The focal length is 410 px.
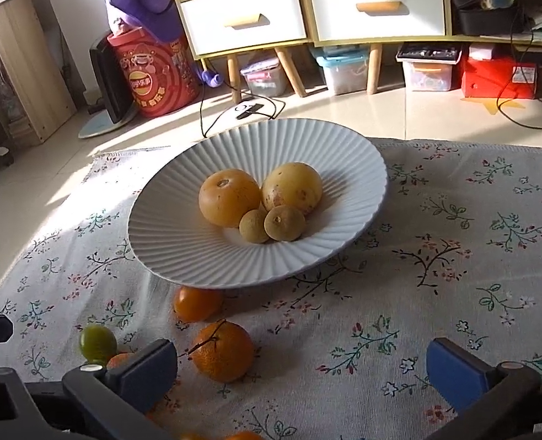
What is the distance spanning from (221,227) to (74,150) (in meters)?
1.34

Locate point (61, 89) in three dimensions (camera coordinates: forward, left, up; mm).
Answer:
(1713, 1005, 632)

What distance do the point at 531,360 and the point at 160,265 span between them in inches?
9.74

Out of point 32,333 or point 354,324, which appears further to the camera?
point 32,333

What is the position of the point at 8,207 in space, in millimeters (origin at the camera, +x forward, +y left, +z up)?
(1274, 956, 63)

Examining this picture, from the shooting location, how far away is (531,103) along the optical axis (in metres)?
0.97

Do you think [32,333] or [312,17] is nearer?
[32,333]

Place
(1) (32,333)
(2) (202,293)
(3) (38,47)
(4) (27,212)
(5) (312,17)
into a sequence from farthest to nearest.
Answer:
(3) (38,47)
(4) (27,212)
(5) (312,17)
(1) (32,333)
(2) (202,293)

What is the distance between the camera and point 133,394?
0.301 feet

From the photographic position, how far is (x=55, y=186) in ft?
4.13

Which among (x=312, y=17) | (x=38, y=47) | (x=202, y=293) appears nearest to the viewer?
(x=202, y=293)

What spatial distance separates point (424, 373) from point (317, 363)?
63 millimetres

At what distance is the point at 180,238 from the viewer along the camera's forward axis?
0.32 meters

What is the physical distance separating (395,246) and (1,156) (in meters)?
1.90

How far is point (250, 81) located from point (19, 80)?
3.484 ft

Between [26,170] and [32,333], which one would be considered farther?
[26,170]

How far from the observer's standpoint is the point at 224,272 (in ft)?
0.88

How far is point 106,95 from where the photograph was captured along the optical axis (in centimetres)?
133.3

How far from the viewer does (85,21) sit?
150.1cm

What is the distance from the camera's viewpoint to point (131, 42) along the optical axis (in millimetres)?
1259

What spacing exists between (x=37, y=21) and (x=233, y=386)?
6.371ft

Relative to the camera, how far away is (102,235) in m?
0.38

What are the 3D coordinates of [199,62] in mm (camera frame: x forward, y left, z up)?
(1301, 244, 530)
